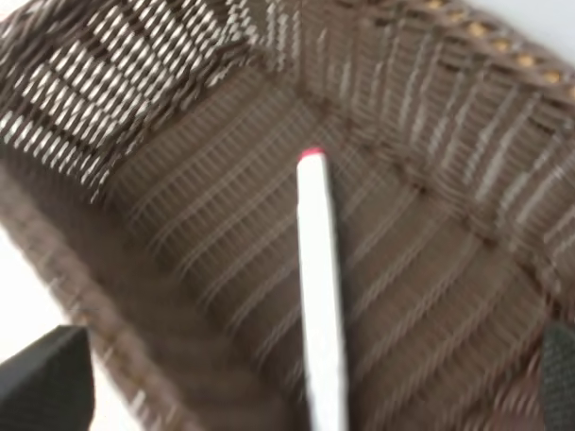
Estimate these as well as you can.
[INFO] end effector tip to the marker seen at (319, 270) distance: 156 millimeters
